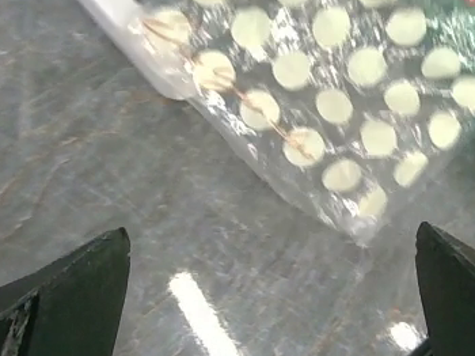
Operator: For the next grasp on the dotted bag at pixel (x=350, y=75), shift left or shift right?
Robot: right
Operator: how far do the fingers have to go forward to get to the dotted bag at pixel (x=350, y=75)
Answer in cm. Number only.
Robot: 22.1
